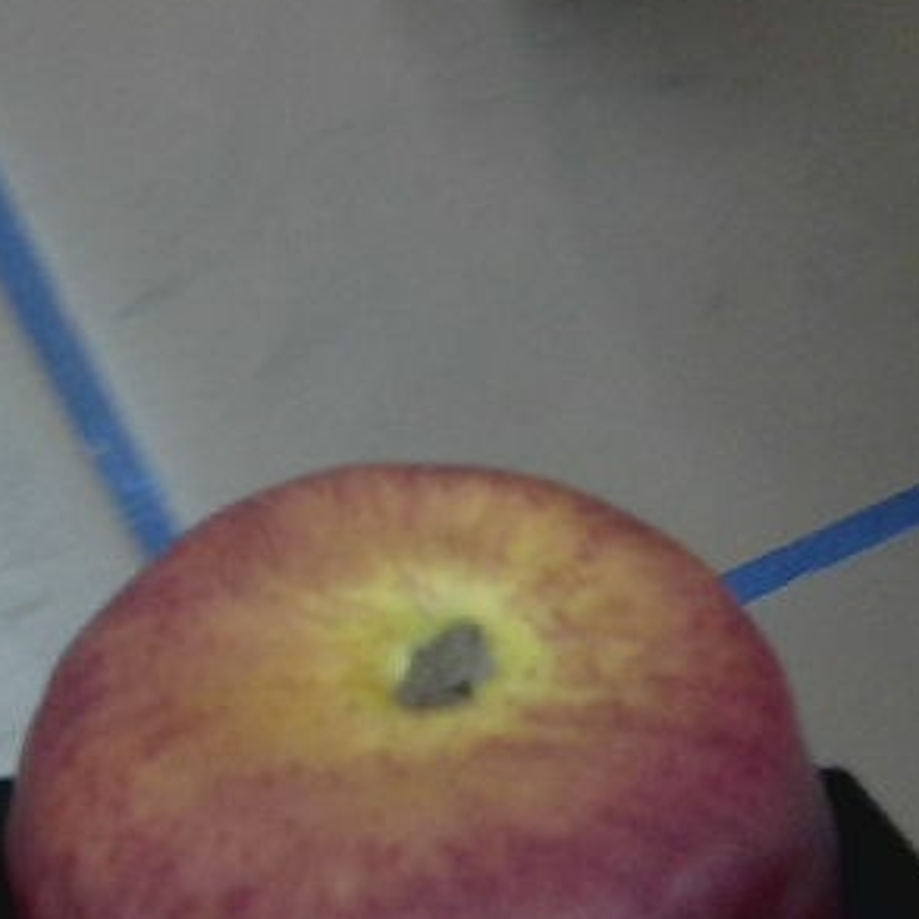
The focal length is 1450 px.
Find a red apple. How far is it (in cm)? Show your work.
Pixel: (421, 766)
Endpoints: (23, 760), (807, 760)
Size in pixels = 807 - 23 = 784 px
Physical size ≈ 7.5 cm
Distance from the camera = focal length * physical size / size in pixels = 1450 * 7.5 / 784 = 13.9 cm
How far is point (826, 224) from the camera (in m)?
0.298
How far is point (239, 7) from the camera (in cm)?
27.0
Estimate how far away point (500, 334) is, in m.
0.297
